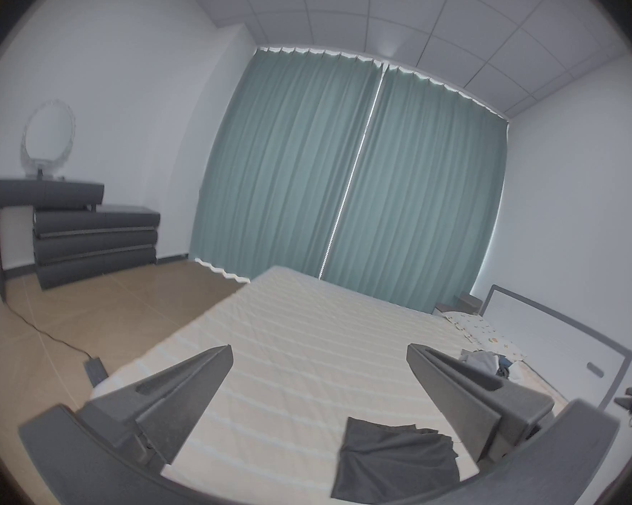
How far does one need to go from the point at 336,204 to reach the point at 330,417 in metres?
1.68

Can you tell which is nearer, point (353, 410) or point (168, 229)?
point (353, 410)

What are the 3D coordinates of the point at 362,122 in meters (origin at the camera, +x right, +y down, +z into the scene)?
(0.470, -1.327, 1.641)

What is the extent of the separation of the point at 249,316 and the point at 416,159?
6.464ft

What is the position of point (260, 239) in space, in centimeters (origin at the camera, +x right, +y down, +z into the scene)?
(-59.9, -13.6, 196.3)

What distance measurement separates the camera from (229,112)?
179.6 centimetres

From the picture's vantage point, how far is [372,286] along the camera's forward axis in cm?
185.8

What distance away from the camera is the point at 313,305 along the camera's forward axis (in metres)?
1.03

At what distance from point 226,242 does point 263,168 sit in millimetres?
923

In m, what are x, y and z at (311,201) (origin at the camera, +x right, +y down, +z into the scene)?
(-0.044, -0.511, 1.825)

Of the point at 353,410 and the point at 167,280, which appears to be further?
the point at 167,280

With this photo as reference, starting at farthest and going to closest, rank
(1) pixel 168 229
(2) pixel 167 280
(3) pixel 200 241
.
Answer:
(3) pixel 200 241 → (1) pixel 168 229 → (2) pixel 167 280

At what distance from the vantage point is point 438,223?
1.67m

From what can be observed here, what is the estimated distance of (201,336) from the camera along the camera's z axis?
502mm

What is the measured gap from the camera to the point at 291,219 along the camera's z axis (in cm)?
188.2

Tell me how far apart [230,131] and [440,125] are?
232.0 cm

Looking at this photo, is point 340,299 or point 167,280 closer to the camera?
point 340,299

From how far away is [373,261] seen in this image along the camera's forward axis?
5.987 feet

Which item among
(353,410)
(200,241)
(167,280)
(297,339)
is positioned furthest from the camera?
(200,241)

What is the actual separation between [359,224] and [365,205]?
19.9cm

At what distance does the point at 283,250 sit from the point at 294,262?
165 millimetres

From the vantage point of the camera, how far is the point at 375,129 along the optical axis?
64.42 inches

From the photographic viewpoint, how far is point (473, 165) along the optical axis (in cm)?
152.2
